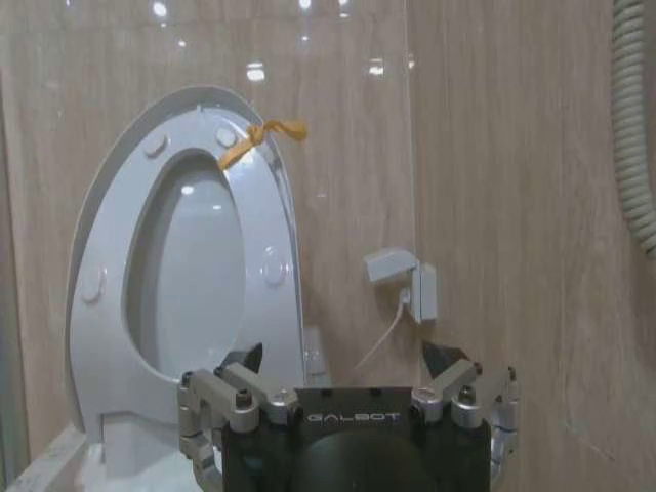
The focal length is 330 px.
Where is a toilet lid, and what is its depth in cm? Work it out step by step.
Location: (182, 243)
Endpoints: (71, 265), (295, 249)
Size in the image = sqrt((295 - 71)^2 + (265 - 249)^2) = 225 px
True size: about 37.8 cm
Distance from the camera = focal length * true size / size in the image = 330 * 37.8 / 225 = 55.4 cm
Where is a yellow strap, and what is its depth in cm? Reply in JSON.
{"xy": [242, 148], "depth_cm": 57.5}
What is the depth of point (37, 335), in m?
0.821
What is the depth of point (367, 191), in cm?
84.2
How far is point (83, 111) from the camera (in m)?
0.844
